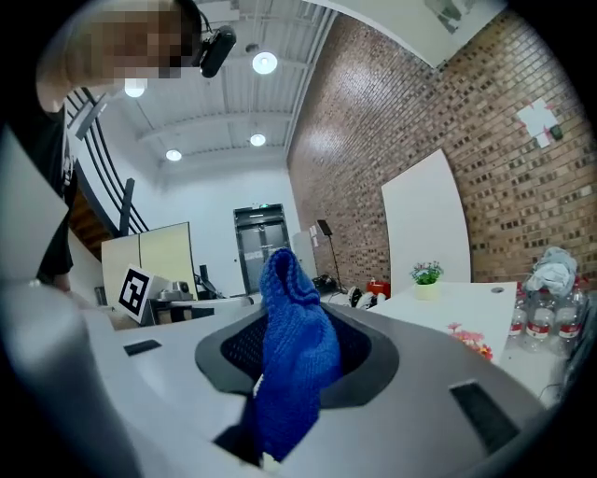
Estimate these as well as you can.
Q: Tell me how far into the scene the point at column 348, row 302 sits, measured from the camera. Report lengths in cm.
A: 214.9
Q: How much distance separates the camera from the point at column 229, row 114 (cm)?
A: 369.1
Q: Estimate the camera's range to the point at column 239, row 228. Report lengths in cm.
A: 509.2
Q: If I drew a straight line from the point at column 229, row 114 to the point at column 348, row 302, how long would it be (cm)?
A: 642.4
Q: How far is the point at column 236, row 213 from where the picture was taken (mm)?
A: 5124
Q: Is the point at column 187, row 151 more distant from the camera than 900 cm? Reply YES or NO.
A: NO.
